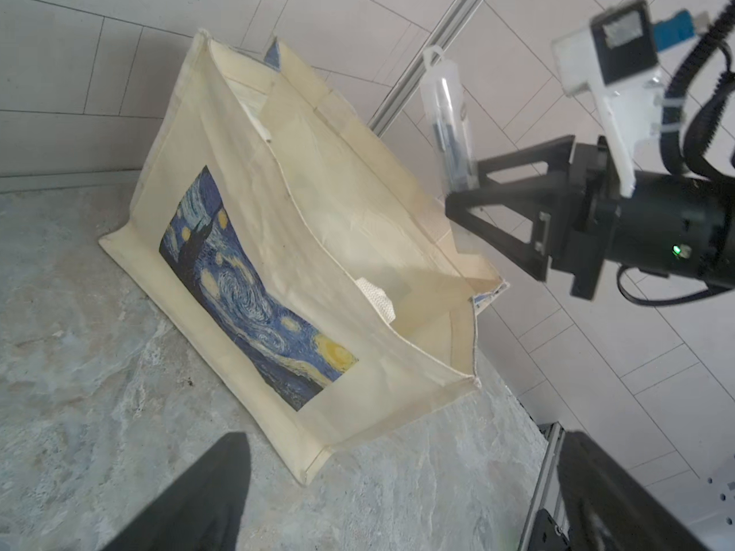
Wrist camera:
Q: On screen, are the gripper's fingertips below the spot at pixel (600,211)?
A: yes
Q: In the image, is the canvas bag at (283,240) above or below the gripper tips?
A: above
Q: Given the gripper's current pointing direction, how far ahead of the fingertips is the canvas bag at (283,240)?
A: ~0.199 m
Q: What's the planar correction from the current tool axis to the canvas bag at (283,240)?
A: left by 0.096 m, down by 0.057 m
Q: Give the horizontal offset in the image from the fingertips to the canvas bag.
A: left by 0.096 m
